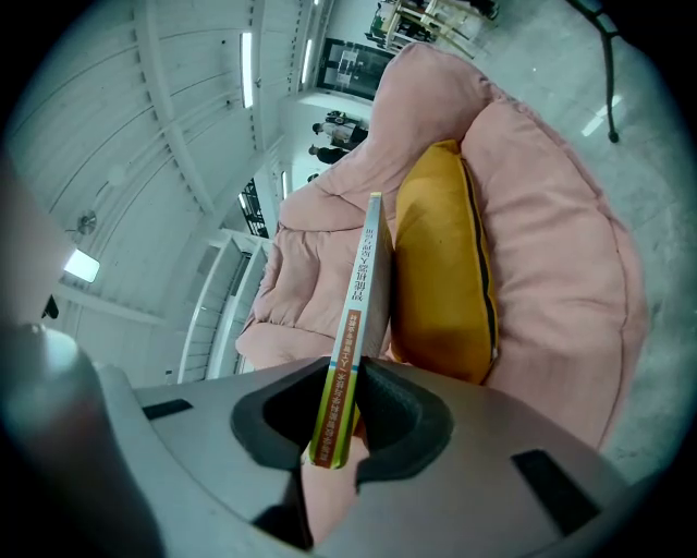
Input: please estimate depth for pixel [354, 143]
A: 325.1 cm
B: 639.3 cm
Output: A
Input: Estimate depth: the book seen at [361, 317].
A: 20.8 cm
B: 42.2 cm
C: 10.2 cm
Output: C
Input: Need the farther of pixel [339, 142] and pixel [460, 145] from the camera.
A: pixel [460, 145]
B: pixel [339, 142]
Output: B
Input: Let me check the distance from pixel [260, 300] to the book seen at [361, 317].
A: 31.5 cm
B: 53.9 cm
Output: B
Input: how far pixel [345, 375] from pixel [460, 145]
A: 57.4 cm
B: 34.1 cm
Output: B
